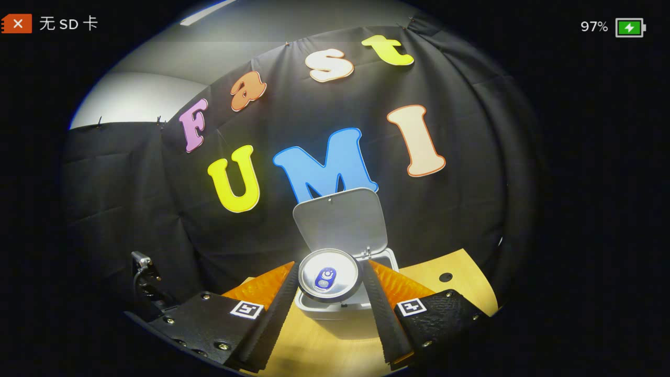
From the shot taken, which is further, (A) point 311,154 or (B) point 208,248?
(B) point 208,248

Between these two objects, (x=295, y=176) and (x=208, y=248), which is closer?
(x=295, y=176)

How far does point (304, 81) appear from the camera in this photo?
52.6cm

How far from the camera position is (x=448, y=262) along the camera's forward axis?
50.7 cm

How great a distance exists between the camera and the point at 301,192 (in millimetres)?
629

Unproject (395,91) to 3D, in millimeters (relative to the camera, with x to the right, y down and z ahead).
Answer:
(236, -435, 496)

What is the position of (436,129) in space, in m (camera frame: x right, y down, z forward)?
(0.392, -0.272, 0.506)

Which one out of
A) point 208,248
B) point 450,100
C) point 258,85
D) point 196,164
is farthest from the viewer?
point 208,248

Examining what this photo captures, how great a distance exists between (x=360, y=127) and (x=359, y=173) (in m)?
0.190

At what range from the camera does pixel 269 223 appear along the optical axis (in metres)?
0.677

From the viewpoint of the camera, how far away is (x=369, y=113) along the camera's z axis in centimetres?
53.6

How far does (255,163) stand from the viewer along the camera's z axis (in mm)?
620

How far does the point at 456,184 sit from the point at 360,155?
407 millimetres

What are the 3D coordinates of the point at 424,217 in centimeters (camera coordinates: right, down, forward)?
(35.8, 11.0, 58.7)

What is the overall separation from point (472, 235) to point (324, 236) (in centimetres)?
66.0

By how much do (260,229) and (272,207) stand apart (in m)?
0.140

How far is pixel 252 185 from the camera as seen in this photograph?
63.4cm

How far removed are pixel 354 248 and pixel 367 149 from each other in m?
0.385

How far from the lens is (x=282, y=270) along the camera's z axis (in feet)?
0.402

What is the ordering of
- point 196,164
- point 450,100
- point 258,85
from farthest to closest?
point 196,164 > point 258,85 > point 450,100

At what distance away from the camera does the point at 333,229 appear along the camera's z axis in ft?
1.175

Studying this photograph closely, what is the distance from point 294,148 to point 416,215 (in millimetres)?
546

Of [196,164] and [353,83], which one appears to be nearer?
[353,83]
